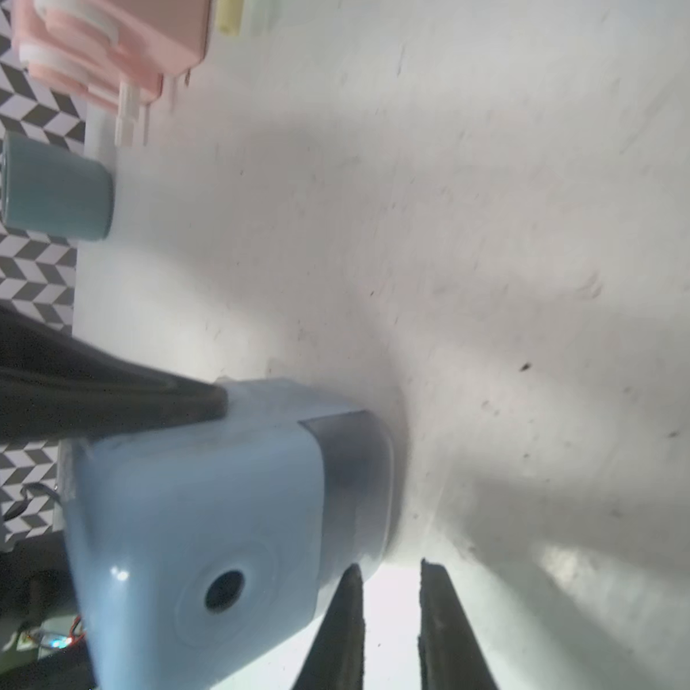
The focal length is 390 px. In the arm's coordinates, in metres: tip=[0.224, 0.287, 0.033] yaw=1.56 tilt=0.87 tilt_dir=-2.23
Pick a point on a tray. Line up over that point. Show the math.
Tray: pixel (349, 477)
Spot straight below the gripper: (438, 540)
Error right in the image ≈ -0.014 m
Error up in the image ≈ 0.019 m
Image right, in the arm's axes = (cos(yaw), sin(yaw)) = (cos(1.56), sin(1.56)) = (0.011, 1.000)
Image up, in the arm's axes = (-sin(yaw), cos(yaw)) = (-1.000, 0.011)
Move = error right * image right + error up * image up = -0.014 * (0.011, 1.000) + 0.019 * (-1.000, 0.011) = (-0.019, -0.014) m
Goal = tip + move = (0.224, 0.287) + (-0.019, -0.014) = (0.205, 0.273) m
Length of the move = sqrt((-0.019)^2 + (-0.014)^2) = 0.024 m
Lined up already (within 0.02 m)? 0.024 >= 0.02, so no
